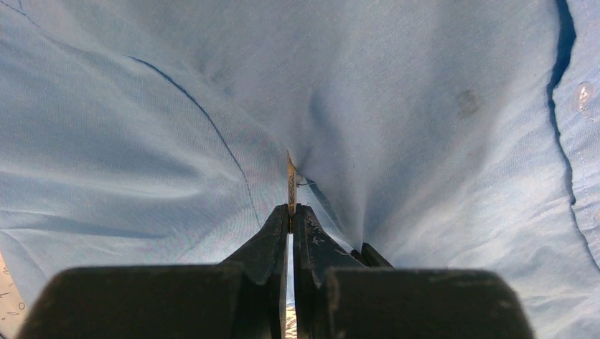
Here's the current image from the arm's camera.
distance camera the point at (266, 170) I'd estimate 16.3 centimeters.
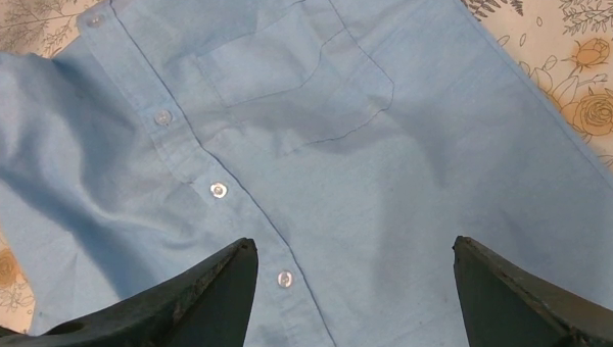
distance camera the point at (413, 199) I'd estimate 27.9 centimeters.
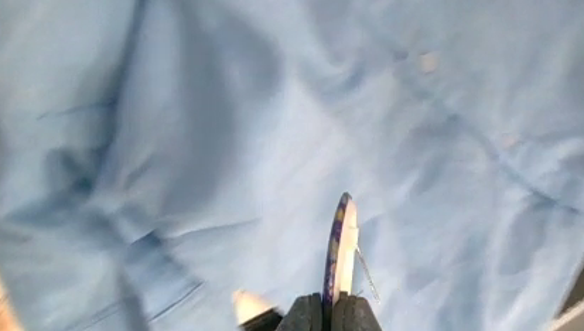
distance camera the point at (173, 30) I'd estimate 21.9 centimeters.
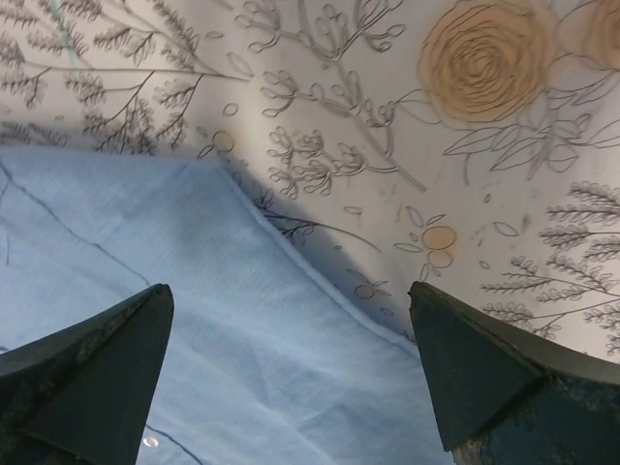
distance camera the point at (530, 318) I'd estimate 17.8 centimeters.
